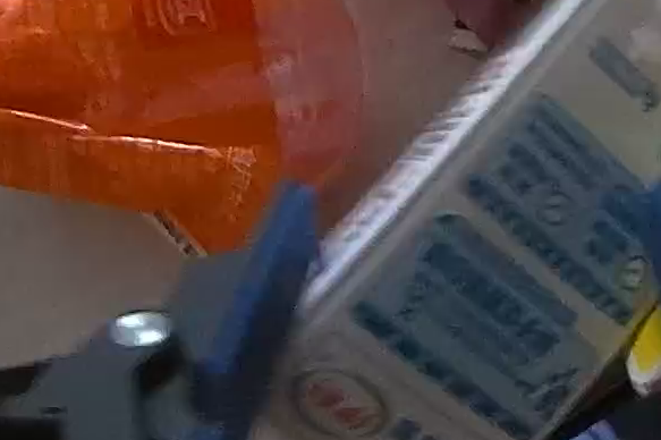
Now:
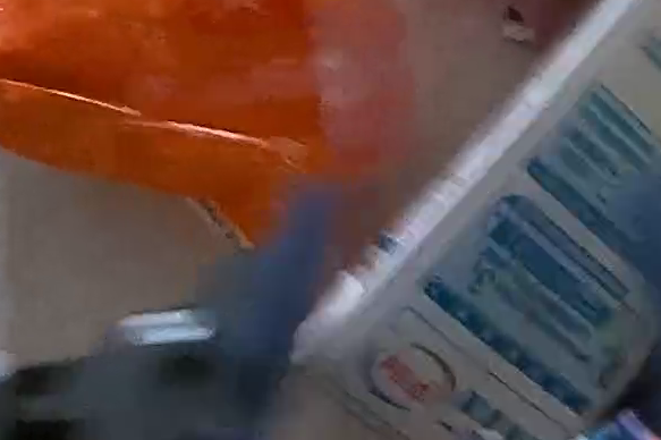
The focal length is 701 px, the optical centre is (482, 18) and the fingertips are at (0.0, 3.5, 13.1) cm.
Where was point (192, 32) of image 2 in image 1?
[141, 45]
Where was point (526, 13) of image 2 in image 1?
[471, 20]
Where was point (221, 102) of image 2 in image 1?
[174, 114]
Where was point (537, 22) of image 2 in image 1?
[485, 28]
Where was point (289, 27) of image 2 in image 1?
[238, 34]
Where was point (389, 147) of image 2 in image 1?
[343, 154]
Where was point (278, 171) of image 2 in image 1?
[232, 181]
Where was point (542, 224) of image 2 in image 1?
[479, 246]
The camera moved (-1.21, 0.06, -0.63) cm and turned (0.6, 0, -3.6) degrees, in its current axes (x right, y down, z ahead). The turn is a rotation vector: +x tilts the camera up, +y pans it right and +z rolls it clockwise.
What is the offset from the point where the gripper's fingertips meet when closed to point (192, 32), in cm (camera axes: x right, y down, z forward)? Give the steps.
Same point in image 1: (141, 45)
Lens distortion: too large to triangulate
Depth ≈ 14.2 cm
Right of the camera ≈ -6.3 cm
Down from the camera ≈ 0.3 cm
Offset = (right, down, depth) - fingertips = (-6.3, 0.3, 14.2) - (0.0, 3.5, 13.1) = (-6.3, -3.2, 1.1) cm
Would closing now pinch that exact spot? no
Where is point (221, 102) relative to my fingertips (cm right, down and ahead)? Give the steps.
Same point in image 1: (174, 114)
Lens distortion: too large to triangulate
Depth ≈ 14.0 cm
Right of the camera ≈ -5.5 cm
Down from the camera ≈ 1.8 cm
Offset = (right, down, depth) - fingertips = (-5.5, 1.8, 14.0) - (0.0, 3.5, 13.1) = (-5.5, -1.7, 0.9) cm
Would closing now pinch that exact spot? no
